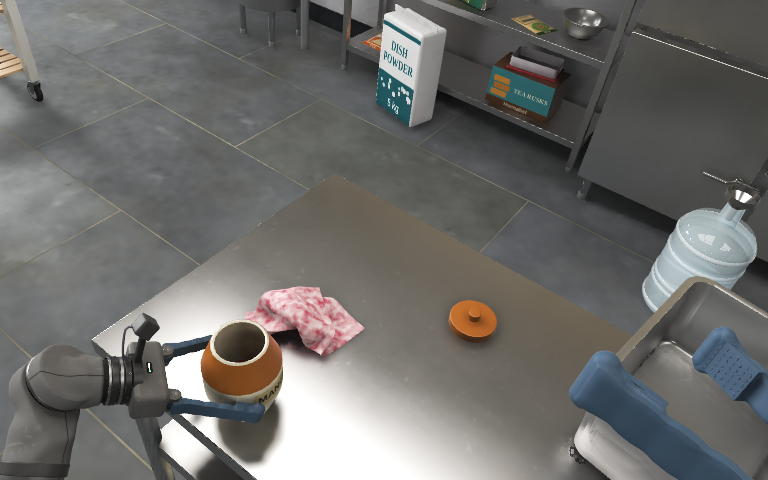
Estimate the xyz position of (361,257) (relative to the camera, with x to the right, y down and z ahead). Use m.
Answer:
(-0.045, 0.035, 1.205)

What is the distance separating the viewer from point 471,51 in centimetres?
337.6

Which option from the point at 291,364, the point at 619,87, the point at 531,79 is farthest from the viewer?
the point at 531,79

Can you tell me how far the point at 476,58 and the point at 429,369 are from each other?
8.820ft

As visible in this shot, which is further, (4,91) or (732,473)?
(4,91)

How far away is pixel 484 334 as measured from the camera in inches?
42.14

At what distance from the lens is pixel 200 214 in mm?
2503

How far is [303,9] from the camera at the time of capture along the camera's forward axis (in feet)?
11.385

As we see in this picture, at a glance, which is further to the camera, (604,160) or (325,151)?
(325,151)

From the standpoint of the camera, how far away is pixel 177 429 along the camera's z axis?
1.246 m

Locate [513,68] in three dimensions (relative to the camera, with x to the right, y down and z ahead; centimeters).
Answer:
(62.2, -82.4, 292.7)

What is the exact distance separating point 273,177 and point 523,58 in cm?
136.1

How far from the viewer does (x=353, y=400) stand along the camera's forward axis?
969 mm

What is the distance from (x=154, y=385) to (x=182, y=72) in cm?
285.9

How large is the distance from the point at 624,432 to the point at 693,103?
2290 millimetres

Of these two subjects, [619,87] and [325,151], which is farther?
[325,151]

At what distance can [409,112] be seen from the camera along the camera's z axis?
306.4 cm

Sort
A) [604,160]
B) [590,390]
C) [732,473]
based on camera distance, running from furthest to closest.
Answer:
[604,160] > [590,390] > [732,473]

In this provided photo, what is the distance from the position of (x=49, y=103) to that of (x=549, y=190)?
2.453 m

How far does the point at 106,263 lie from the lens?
2260 millimetres

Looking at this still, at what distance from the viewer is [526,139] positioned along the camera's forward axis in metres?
3.156

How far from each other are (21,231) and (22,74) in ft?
4.099

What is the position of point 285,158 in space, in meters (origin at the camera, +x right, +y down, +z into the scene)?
(-0.459, -0.380, 2.838)
